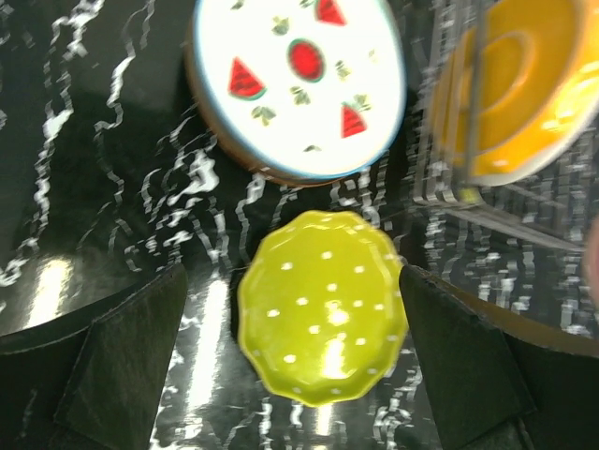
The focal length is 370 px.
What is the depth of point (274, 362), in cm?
35.2
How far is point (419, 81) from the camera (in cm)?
47.4
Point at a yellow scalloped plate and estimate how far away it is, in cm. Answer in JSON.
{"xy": [323, 327], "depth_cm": 37.8}
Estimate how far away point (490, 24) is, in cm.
37.2
